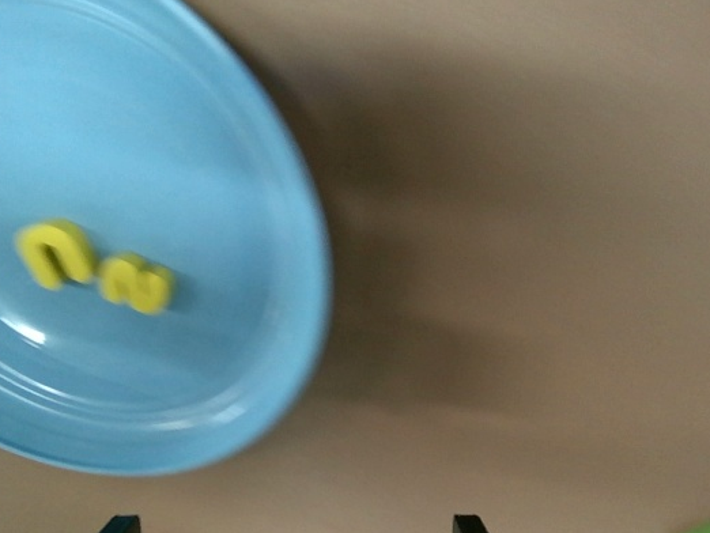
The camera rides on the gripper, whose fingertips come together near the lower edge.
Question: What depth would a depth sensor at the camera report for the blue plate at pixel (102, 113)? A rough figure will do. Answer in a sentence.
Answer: I'd estimate 17 centimeters.

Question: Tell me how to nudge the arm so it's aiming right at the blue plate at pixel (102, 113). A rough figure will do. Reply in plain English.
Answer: Needs 6 centimeters to the left and 13 centimeters up to point at the blue plate at pixel (102, 113).

